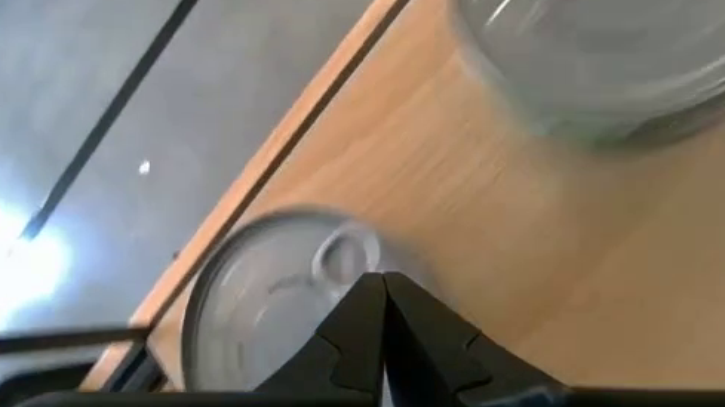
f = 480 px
<question>In this picture, how far from the camera is the surface at (415, 138)?</question>
<answer>17.0 centimetres</answer>
<question>How far is the surface at (27, 153) located from the surface at (3, 398)?</question>
<answer>202.3 centimetres</answer>
<question>Taking depth into account, what's the distance between the surface at (616, 199) and the surface at (138, 156)?</question>
<answer>169.2 centimetres</answer>
<question>is the camera less than 30 centimetres away from the surface at (616, 199)
Write 1 for yes and 0 for no.</question>
<answer>1</answer>
<question>Distance of the surface at (27, 153) from the lens?</question>
<answer>188.4 centimetres</answer>
